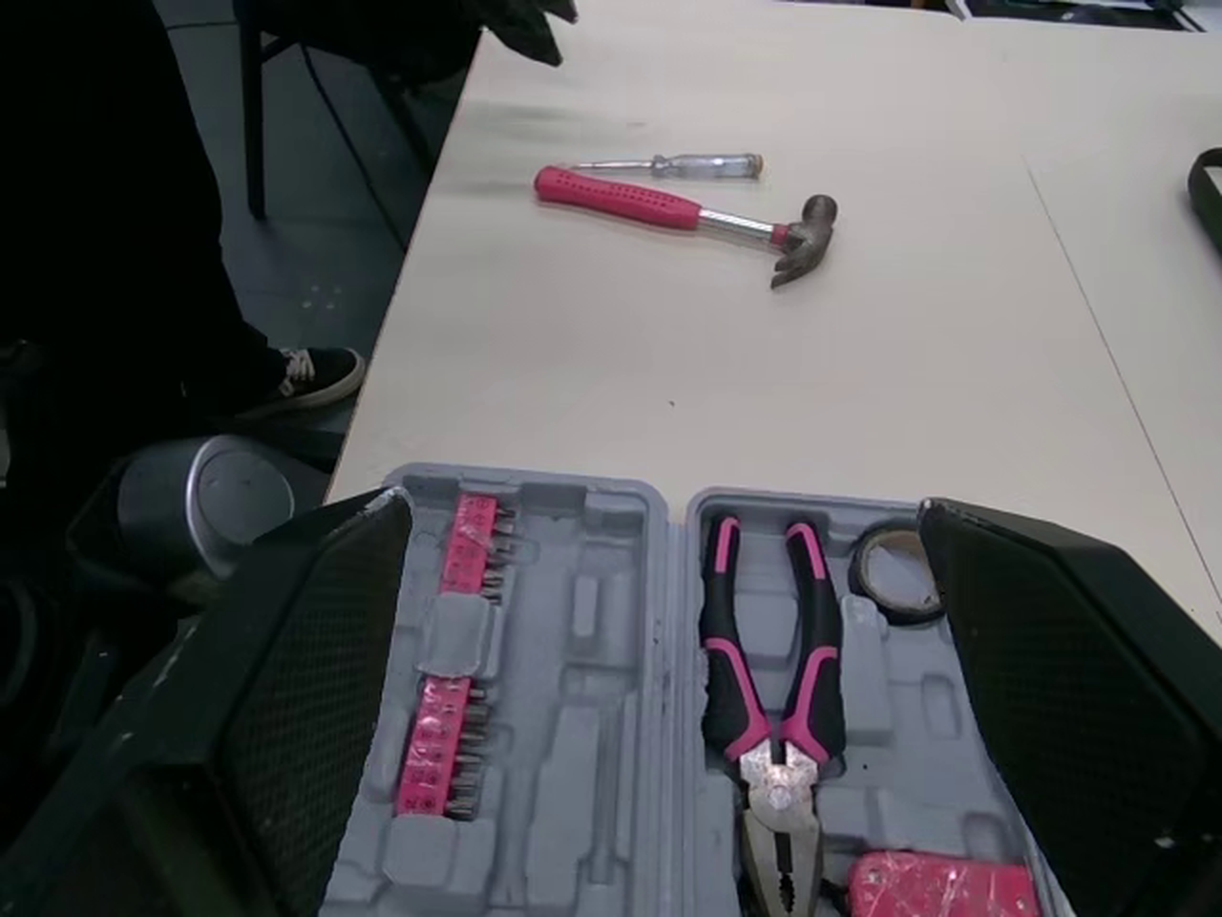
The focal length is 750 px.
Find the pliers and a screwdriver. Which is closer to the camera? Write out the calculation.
Pliers: at (778, 816), depth ≈ 24.9 cm
Screwdriver: at (718, 163), depth ≈ 48.3 cm
Compare the depths: 24.9 < 48.3
Closer: pliers
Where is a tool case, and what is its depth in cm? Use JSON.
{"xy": [1083, 705], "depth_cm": 6.7}
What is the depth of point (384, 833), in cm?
24.8
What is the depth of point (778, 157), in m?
0.50
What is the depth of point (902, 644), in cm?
29.2
